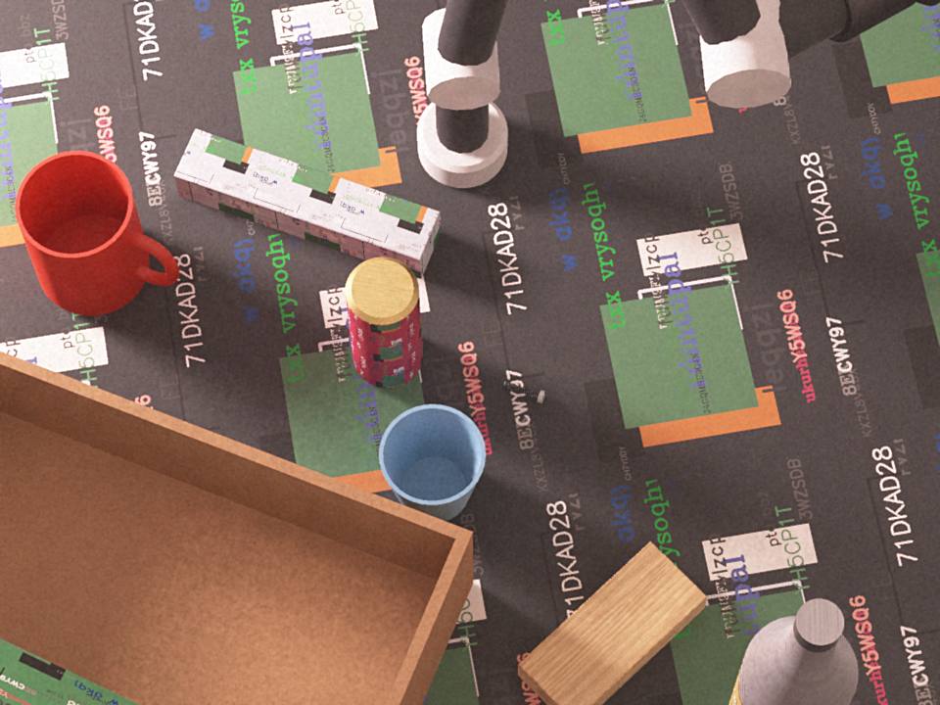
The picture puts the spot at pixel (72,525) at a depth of 2.08m.
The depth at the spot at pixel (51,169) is 2.09m.
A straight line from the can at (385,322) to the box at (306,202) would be 0.18m long.
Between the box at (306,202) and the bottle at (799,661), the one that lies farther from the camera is the box.
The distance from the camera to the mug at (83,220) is 2.17m.
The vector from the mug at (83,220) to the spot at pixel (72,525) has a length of 0.25m.
